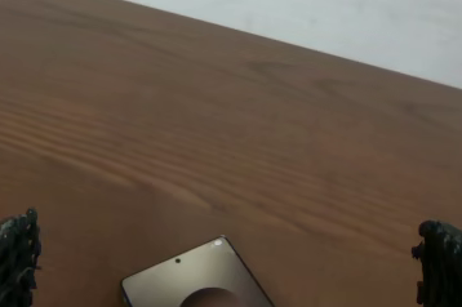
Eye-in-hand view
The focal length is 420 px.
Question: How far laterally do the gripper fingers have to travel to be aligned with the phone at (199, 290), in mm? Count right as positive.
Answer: -23

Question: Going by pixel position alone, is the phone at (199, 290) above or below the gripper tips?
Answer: below

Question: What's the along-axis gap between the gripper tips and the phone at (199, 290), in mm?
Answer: 104

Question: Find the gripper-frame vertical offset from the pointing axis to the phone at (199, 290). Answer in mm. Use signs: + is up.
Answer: -144

